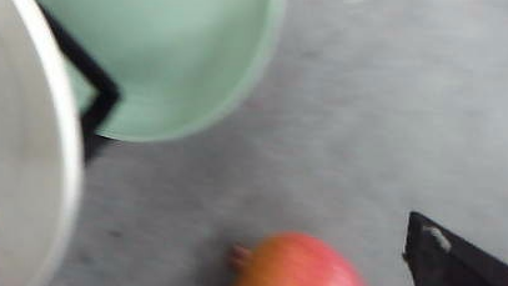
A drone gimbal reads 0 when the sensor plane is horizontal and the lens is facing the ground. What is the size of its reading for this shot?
38°.
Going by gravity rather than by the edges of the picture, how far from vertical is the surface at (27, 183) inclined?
16°.
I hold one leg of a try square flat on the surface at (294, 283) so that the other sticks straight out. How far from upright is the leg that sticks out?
18°.
